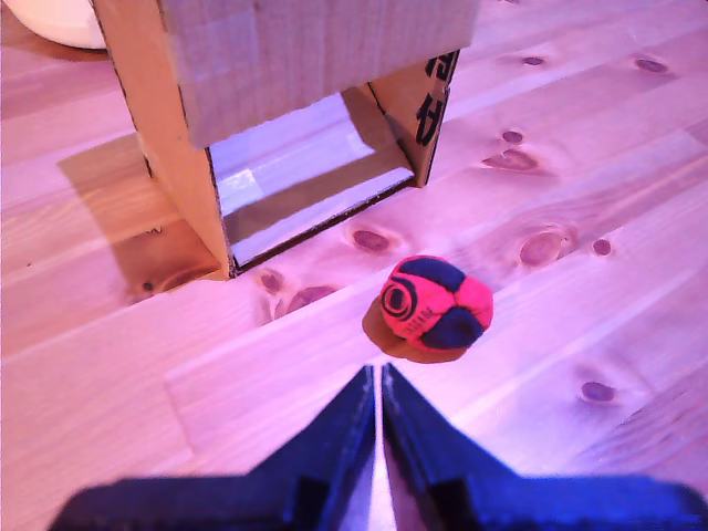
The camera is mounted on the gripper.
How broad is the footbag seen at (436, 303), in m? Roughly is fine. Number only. 0.06
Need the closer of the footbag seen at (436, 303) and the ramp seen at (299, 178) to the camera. footbag
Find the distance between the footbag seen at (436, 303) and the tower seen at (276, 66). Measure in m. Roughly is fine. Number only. 0.13
